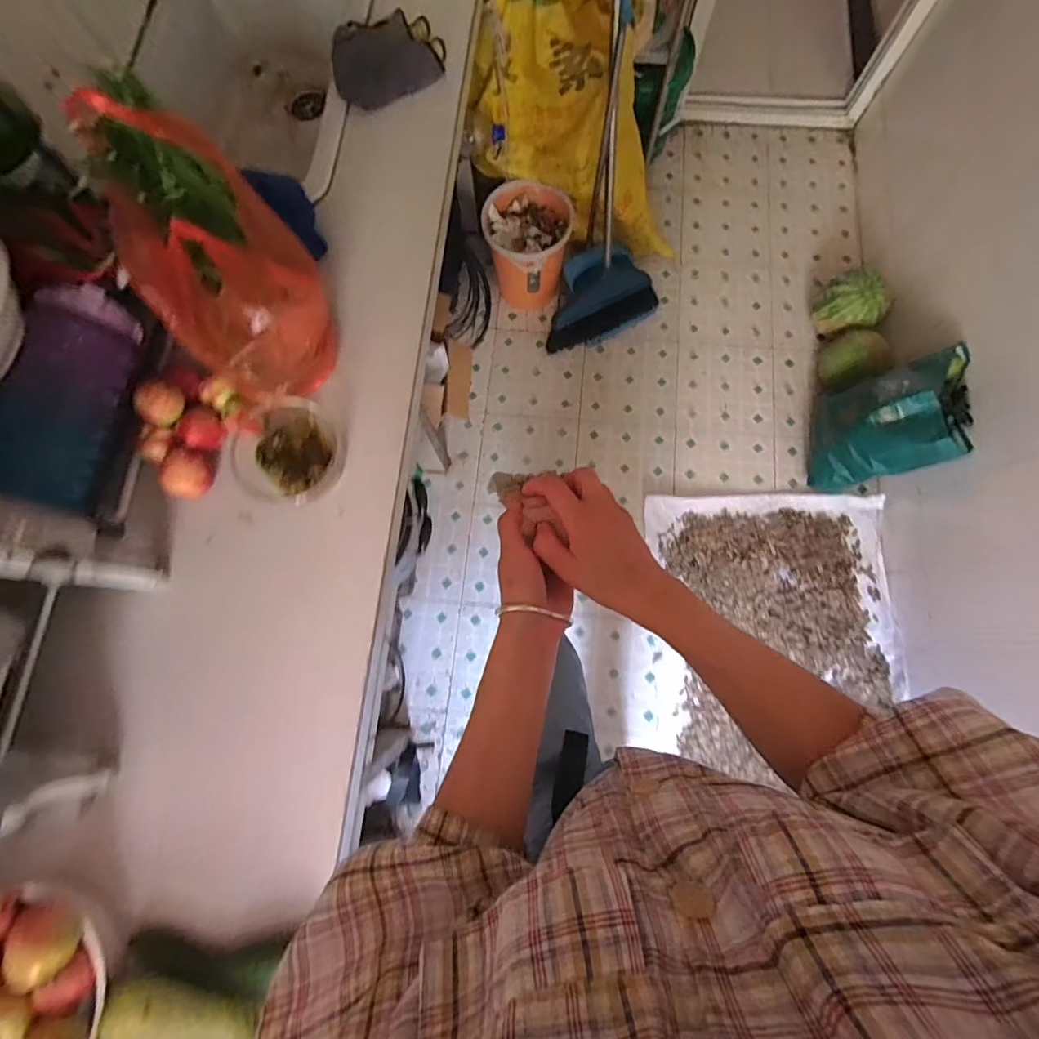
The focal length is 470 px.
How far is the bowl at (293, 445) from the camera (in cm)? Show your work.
Edges: (245, 491), (333, 422)
Real size: about 15.1 cm
Size in the image = sqrt((333 - 245)^2 + (491 - 422)^2) = 112 px
Depth = focal length * real size / size in the image = 470 * 15.1 / 112 = 63.4 cm
